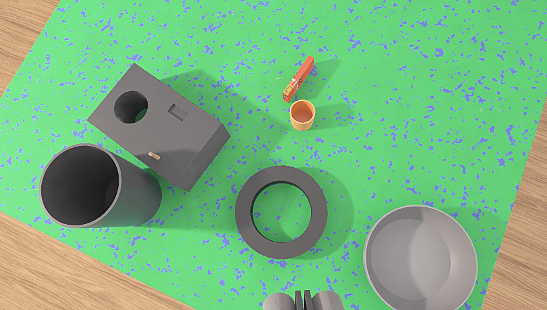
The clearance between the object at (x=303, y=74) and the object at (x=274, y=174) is 3.6 in.
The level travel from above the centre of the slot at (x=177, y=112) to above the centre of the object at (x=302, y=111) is 6.0 in.
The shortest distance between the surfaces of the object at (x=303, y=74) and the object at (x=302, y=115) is 0.6 in.
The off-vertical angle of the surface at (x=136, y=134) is 90 degrees.
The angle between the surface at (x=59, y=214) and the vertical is 1 degree.
